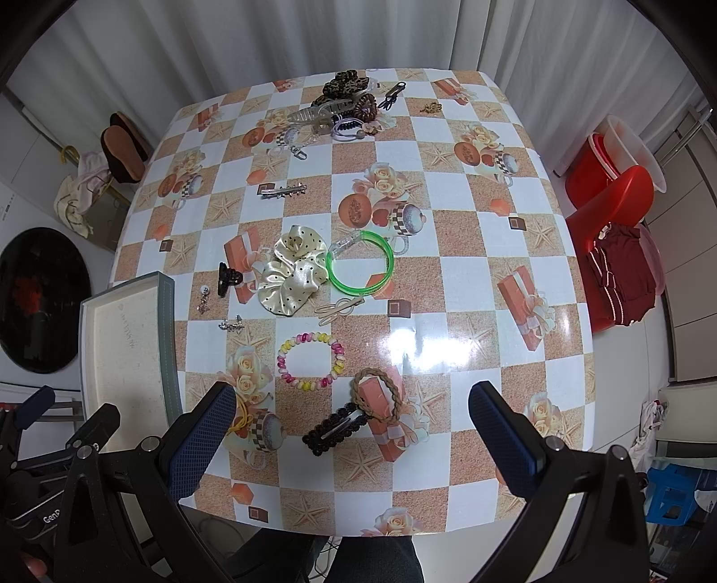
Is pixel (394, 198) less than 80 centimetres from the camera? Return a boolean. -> true
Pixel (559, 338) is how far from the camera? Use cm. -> 26.8 centimetres
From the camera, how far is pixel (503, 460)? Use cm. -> 7.2 centimetres
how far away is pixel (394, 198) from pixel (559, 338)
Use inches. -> 10.9 inches
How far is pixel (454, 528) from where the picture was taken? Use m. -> 0.227 metres
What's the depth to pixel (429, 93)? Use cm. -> 38.9 centimetres
